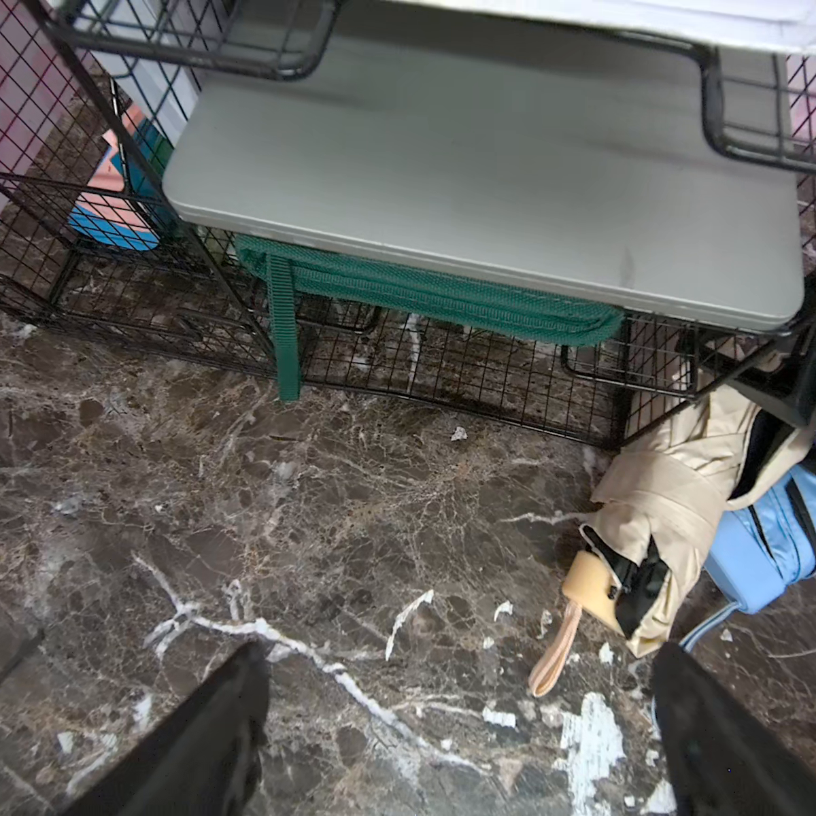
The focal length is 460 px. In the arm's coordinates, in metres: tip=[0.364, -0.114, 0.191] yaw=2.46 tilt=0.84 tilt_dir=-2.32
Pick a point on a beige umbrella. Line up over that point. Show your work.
Beige umbrella: at (674, 481)
Going straight down, the gripper lands at: (433, 619)
Offset right in the image ≈ 0.119 m
Offset up in the image ≈ 0.063 m
Image right, in the arm's axes = (cos(yaw), sin(yaw)) = (cos(2.46), sin(2.46)) = (-0.777, 0.630)
Image up, in the arm's axes = (-sin(yaw), cos(yaw)) = (-0.630, -0.777)
Move = offset right · image right + offset up · image up = 0.119 · (-0.777, 0.630) + 0.063 · (-0.630, -0.777) = (-0.132, 0.026) m
New position = tip + move = (0.364, -0.114) + (-0.132, 0.026) = (0.232, -0.088) m
Length of the move = √((-0.132)² + 0.026²) = 0.135 m
Lined up before moving (within 0.02 m)? 0.135 ≥ 0.02, so no
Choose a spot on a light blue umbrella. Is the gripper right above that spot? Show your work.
Light blue umbrella: at (797, 538)
Going straight down, the gripper lands at: (433, 619)
Offset right in the image ≈ 0.196 m
Offset up in the image ≈ 0.039 m
Image right, in the arm's axes = (cos(yaw), sin(yaw)) = (cos(2.46), sin(2.46)) = (-0.777, 0.630)
Image up, in the arm's axes = (-sin(yaw), cos(yaw)) = (-0.630, -0.777)
Move = offset right · image right + offset up · image up = 0.196 · (-0.777, 0.630) + 0.039 · (-0.630, -0.777) = (-0.177, 0.093) m
New position = tip + move = (0.364, -0.114) + (-0.177, 0.093) = (0.187, -0.021) m
Length of the move = √((-0.177)² + 0.093²) = 0.200 m
Lined up (within 0.02 m)? 0.200 ≥ 0.02, so no
